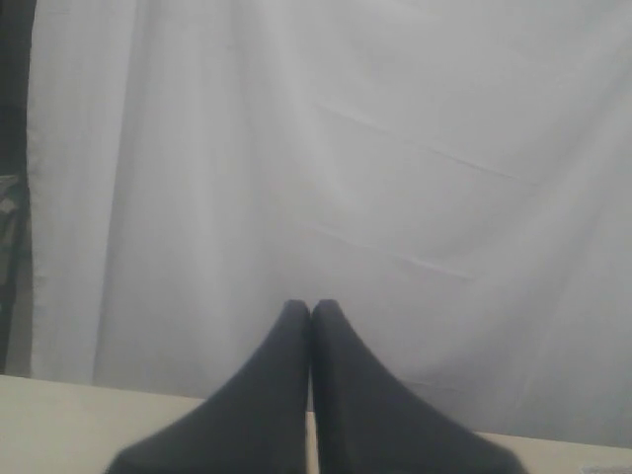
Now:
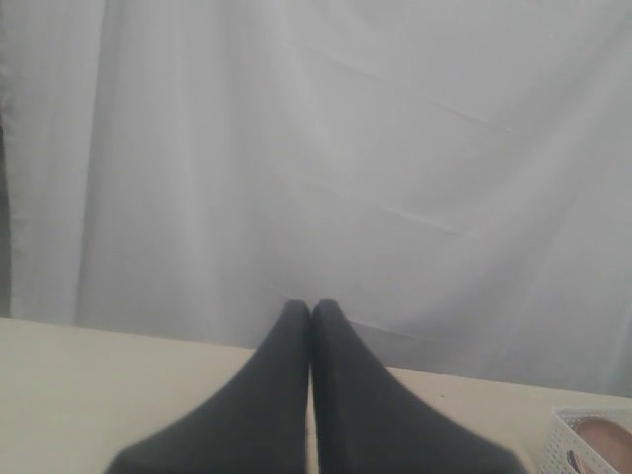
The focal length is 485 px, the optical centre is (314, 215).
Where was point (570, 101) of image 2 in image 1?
[578, 149]
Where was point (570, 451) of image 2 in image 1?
out of view
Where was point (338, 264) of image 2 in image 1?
[354, 315]
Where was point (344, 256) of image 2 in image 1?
[360, 306]
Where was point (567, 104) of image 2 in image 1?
[576, 152]
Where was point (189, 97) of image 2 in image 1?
[206, 155]
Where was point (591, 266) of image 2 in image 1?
[612, 313]
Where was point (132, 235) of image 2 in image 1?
[150, 290]
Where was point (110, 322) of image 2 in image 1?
[127, 378]
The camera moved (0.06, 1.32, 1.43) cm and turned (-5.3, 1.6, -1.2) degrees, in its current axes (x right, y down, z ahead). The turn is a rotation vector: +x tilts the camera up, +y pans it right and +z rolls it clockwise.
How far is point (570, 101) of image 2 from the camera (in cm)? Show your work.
Same point in image 1: (578, 149)
Lens distortion: small
With the camera's turn undone = (578, 149) rotated by (5.3, -1.6, 1.2) degrees = (567, 109)
Parallax in y = 109 - 101 = 8 px, too small to triangulate
Estimated depth ≈ 102.4 cm
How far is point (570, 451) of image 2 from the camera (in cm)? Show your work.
Same point in image 1: out of view, so can't triangulate
Estimated depth ≈ 57.1 cm
